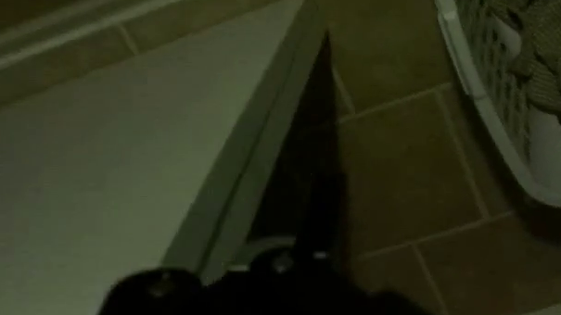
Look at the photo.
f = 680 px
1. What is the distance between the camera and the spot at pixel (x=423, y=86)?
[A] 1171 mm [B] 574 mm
[A] 1171 mm
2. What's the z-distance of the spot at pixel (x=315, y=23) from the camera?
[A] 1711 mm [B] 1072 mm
[B] 1072 mm
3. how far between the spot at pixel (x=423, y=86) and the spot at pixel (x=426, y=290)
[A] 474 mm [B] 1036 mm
[A] 474 mm
